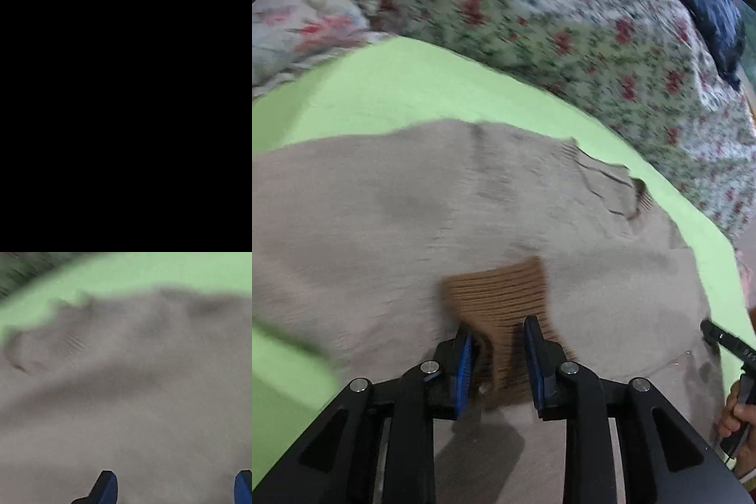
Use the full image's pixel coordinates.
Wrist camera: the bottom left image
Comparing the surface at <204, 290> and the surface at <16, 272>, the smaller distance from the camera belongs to the surface at <204, 290>.
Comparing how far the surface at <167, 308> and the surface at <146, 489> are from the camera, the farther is the surface at <167, 308>.
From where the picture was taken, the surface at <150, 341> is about 218 mm away.
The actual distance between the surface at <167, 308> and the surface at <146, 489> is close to 160 mm.
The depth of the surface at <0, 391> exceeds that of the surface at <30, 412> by 55 mm.
